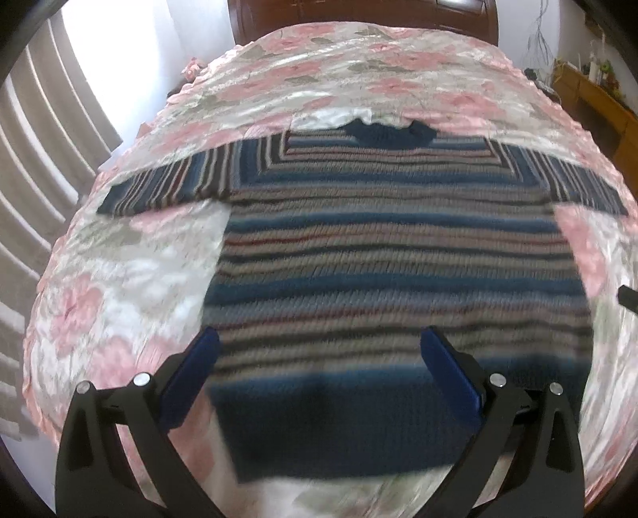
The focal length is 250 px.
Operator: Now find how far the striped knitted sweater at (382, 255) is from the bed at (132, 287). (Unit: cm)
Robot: About 34.4 cm.
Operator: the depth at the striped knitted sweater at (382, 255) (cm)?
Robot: About 27.3 cm.
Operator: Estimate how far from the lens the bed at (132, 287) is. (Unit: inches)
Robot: About 10.9 in.
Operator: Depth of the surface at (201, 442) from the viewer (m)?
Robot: About 0.177 m.
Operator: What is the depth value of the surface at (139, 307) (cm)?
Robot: About 25.9 cm.
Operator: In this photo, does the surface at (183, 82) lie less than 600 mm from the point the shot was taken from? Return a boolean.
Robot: False
